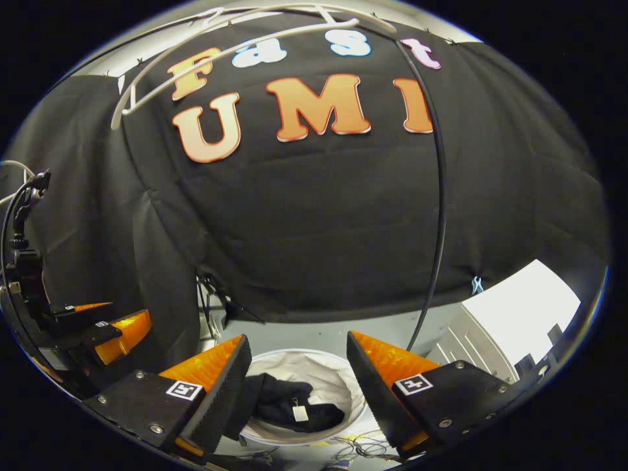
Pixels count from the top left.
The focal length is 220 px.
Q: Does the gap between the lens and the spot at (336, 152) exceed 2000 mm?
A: No
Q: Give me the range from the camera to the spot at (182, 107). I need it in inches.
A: 25.0 in
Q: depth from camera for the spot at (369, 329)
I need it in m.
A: 1.076 m
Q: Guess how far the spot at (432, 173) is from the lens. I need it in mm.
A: 747 mm
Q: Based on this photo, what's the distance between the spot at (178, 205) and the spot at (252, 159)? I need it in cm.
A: 45.8 cm
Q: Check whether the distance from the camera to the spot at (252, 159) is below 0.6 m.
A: No
